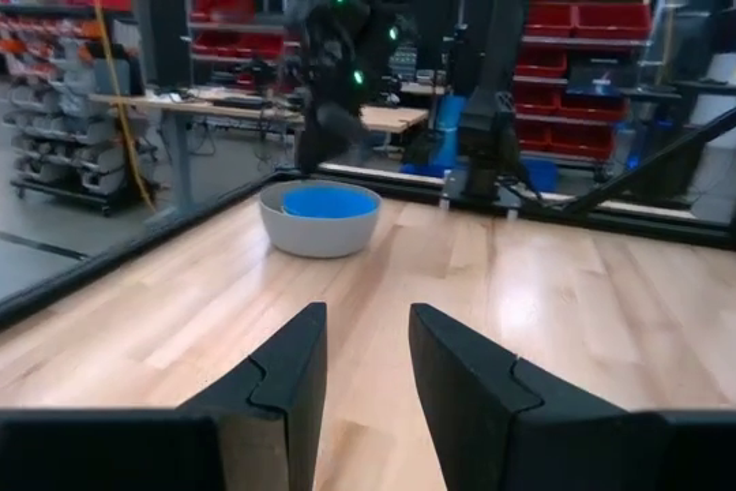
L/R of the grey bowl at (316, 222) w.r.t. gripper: left
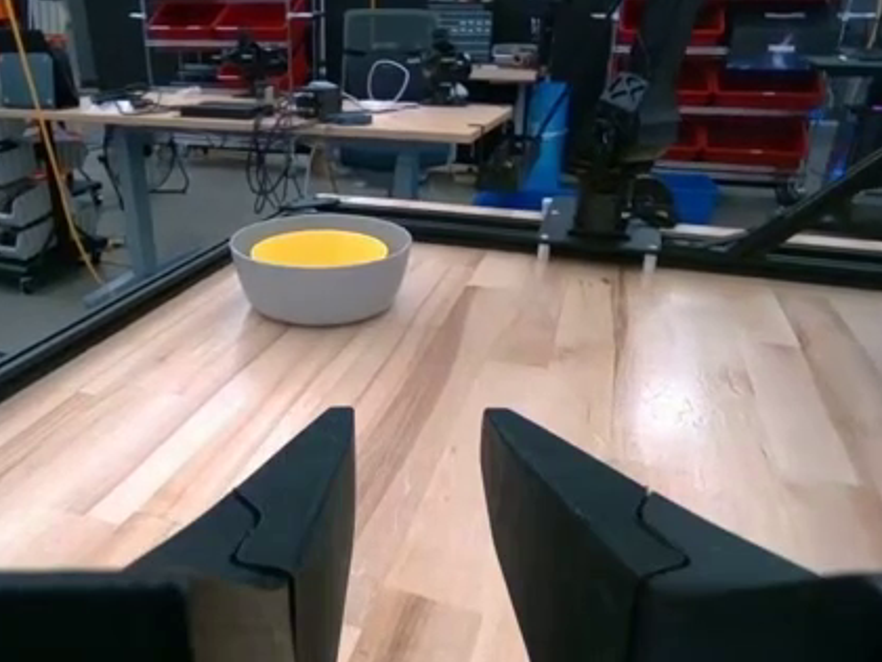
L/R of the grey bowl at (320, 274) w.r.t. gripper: left
